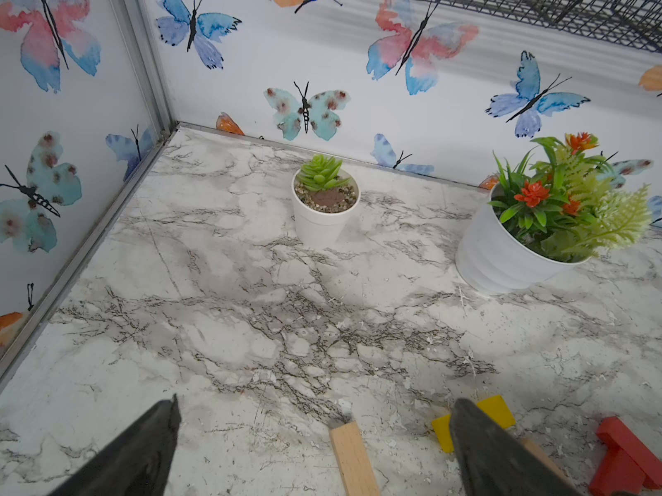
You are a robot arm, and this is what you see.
Input: What distance is the red blocks located at [624, 459] from the camera at in metres?
Output: 0.336 metres, roughly.
Input: How much distance separates the camera from point [233, 254] in metres?
Output: Estimated at 0.388 metres.
Input: i need the depth for point [524, 437]
[metres]
Output: 0.338 metres or so.
Input: distance from camera to point [396, 435] in metres?
Output: Maybe 0.311 metres.
